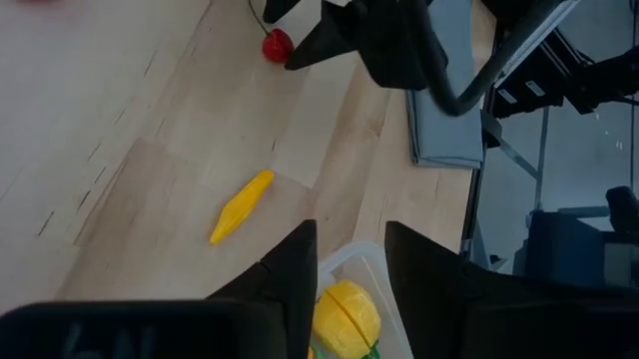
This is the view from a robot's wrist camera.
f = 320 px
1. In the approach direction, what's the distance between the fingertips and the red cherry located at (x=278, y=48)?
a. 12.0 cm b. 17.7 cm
b.
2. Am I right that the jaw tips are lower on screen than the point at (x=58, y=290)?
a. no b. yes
a.
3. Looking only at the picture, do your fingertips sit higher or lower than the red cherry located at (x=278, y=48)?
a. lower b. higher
a.
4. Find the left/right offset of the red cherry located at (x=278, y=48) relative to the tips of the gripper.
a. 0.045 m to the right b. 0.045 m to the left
b.
